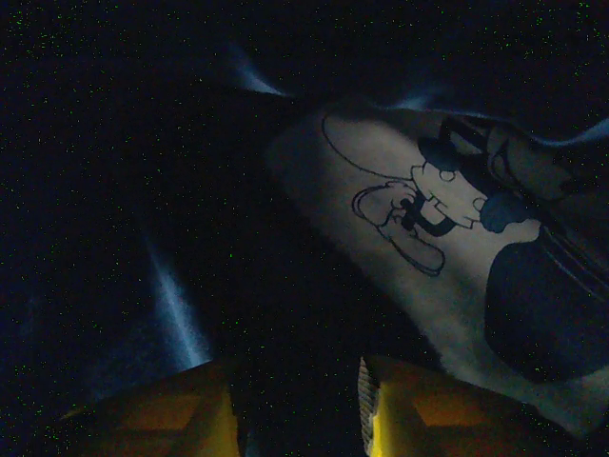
the spot at <500, 293> further than 200 mm from cam
No.
When you look at this photo, can you tell me which of the two, the spot at <438, 113> or the spot at <312, 268>, is positioned farther away from the camera that took it?
That's the spot at <438, 113>.
Could you work out the distance between the spot at <500, 293> and the spot at <257, 280>?
Around 99 mm, point to point.
How far from the spot at <29, 339> is the spot at <312, 268>?
It's about 96 mm.
Camera-to-spot at <426, 335> range?
141 mm, roughly.
Is the spot at <257, 280> less than 84 mm from the camera?
No.
